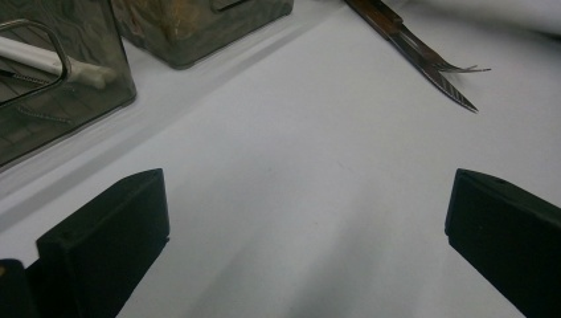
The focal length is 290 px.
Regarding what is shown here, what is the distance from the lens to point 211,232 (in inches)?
5.39

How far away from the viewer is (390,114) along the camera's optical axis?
207 millimetres

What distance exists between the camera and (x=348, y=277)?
131 millimetres

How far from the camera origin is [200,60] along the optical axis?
22.0 centimetres

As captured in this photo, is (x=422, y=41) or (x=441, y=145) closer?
(x=441, y=145)

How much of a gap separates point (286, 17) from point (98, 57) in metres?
0.18

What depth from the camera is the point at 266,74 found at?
21.9 cm

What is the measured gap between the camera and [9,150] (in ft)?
0.46

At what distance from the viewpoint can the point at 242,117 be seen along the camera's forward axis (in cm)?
18.8

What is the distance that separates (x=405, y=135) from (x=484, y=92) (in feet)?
0.35

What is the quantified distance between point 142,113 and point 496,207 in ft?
0.60

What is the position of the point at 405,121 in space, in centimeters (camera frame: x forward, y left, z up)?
(20.4, -8.9, 2.7)

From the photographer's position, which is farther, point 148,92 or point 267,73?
point 267,73

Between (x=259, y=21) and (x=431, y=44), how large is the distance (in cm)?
17.1

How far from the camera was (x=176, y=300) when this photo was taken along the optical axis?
11.7 centimetres

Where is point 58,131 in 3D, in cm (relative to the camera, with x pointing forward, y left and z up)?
(15.6, 12.1, 1.5)

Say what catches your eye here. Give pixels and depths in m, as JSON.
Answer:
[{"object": "knife blade", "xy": [443, 85], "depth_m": 0.236}]

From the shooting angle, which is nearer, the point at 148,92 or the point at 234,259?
the point at 234,259
